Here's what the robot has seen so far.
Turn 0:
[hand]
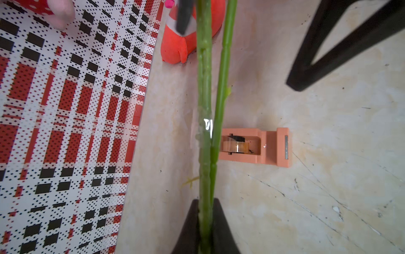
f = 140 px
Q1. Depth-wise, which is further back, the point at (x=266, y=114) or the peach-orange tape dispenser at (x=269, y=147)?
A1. the point at (x=266, y=114)

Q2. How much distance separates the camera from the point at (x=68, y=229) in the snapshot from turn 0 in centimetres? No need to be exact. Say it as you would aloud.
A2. thirty-five centimetres

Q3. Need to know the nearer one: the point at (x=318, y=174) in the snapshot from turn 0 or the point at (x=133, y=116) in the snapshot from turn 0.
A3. the point at (x=318, y=174) in the snapshot from turn 0

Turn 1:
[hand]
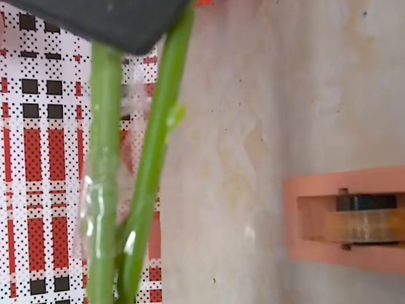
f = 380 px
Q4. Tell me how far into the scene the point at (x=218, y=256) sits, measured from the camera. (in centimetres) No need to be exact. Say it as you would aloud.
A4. forty-one centimetres

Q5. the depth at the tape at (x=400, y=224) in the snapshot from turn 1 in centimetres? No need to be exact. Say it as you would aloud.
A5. twenty centimetres

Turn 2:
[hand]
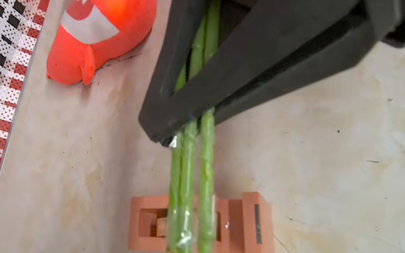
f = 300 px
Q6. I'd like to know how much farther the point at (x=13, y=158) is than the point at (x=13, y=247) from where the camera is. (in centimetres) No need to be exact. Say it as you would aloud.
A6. six centimetres

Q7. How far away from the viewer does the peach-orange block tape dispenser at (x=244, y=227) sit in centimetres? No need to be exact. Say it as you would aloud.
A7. twenty-three centimetres

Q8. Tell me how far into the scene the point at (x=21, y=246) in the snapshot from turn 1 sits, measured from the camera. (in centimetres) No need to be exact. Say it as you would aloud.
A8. forty-six centimetres

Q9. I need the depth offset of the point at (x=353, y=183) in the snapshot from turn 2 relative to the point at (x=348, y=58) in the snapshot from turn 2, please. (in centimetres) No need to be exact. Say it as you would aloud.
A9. sixteen centimetres

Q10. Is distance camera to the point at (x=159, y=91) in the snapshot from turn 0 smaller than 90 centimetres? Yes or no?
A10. yes

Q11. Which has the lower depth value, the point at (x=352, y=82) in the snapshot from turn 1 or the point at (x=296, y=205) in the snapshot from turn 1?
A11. the point at (x=296, y=205) in the snapshot from turn 1

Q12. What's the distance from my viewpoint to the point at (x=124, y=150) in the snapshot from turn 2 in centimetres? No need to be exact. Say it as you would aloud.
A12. thirty-five centimetres

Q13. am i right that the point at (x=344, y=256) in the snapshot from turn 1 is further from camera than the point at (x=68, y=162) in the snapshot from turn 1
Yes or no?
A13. no

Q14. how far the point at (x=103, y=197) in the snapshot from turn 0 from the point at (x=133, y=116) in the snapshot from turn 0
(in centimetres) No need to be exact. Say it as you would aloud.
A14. twenty-four centimetres

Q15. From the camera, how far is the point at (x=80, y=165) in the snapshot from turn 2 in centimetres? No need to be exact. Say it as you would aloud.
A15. thirty-seven centimetres

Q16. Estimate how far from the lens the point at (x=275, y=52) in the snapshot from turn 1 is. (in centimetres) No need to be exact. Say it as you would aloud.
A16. thirty-four centimetres

